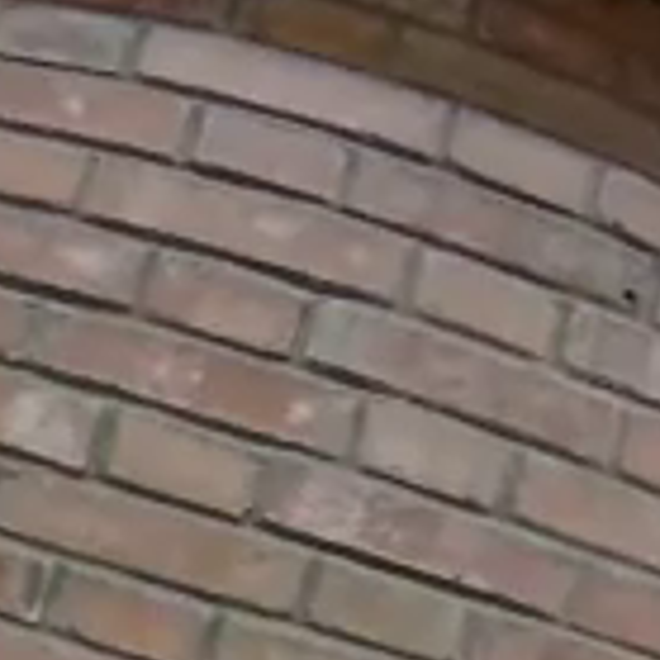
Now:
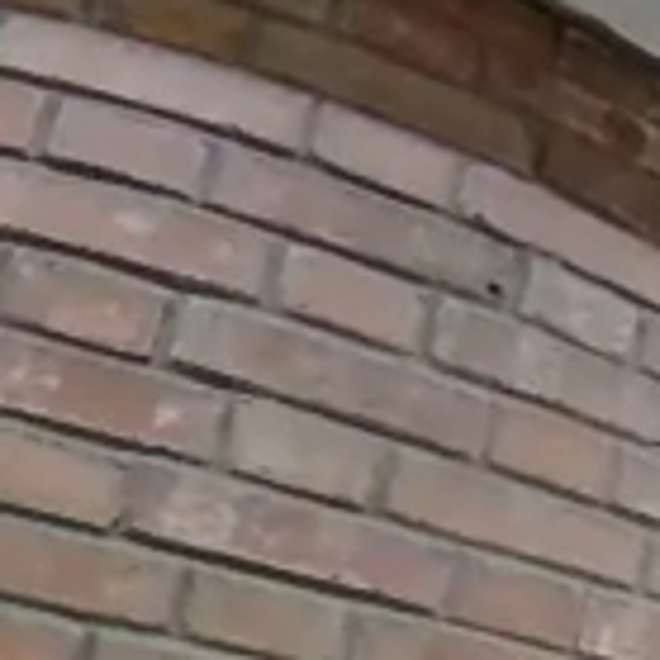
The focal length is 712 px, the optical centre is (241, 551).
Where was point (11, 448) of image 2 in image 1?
[154, 438]
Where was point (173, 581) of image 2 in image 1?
[300, 570]
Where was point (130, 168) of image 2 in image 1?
[271, 174]
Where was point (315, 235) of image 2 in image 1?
[452, 240]
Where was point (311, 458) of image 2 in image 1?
[440, 459]
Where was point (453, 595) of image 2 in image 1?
[574, 602]
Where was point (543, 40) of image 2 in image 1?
out of view
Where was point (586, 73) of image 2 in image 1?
out of view
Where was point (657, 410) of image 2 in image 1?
out of view
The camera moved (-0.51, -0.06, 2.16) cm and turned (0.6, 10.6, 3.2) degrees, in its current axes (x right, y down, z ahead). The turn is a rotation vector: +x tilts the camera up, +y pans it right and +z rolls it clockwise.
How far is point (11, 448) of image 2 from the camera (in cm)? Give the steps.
In image 1: (154, 438)
Lens distortion: small
With the camera's turn undone = (154, 438) rotated by (-0.6, -10.6, -3.2) degrees = (10, 450)
Disparity in y = 450 - 448 = 2 px, too small to triangulate
Depth ≈ 45.5 cm
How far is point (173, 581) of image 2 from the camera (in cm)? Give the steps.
In image 1: (300, 570)
Lens distortion: small
With the camera's turn undone = (300, 570) rotated by (-0.6, -10.6, -3.2) degrees = (169, 578)
Disparity in x = 169 - 173 = -4 px, too small to triangulate
Depth ≈ 47.8 cm
